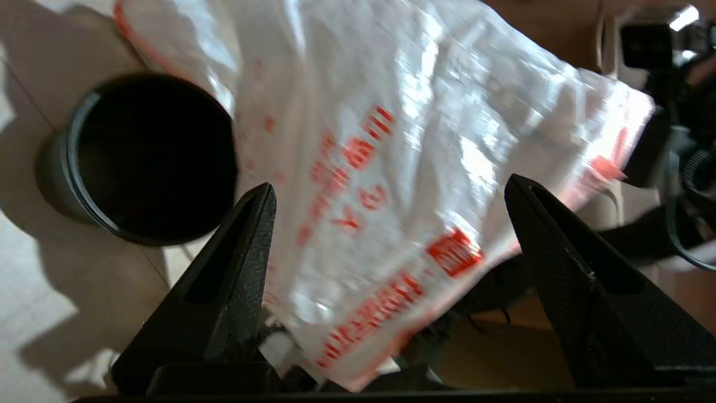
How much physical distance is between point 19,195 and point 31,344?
24.9 centimetres

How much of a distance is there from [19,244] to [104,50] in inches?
14.25

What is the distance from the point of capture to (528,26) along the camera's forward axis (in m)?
0.892

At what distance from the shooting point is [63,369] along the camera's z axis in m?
0.635

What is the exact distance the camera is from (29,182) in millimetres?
610

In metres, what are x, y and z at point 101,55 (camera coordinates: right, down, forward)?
(-0.452, -0.271, 0.645)

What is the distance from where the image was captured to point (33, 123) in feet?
2.027

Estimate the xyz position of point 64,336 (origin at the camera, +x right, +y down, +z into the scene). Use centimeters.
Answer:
(-51.2, 22.6, 63.7)

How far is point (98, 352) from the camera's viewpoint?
66.8 centimetres

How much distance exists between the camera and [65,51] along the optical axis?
0.608 m

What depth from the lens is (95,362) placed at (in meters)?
0.670

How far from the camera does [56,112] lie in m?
0.630

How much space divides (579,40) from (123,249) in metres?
1.111

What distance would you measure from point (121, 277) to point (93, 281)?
45 millimetres

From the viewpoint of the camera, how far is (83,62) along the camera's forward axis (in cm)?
62.9

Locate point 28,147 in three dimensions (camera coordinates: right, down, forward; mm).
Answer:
(-551, -101, 613)
